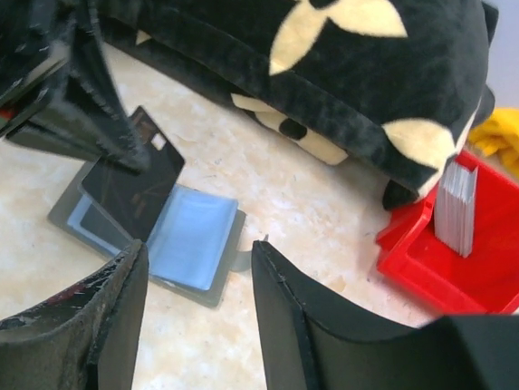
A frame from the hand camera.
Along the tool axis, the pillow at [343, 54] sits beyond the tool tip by 27.4 cm.
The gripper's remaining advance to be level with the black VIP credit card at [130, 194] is 7.3 cm.
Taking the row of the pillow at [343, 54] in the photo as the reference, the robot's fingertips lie below it.
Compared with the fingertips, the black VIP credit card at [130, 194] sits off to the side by 4.5 cm left.
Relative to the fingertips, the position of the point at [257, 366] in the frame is lower.
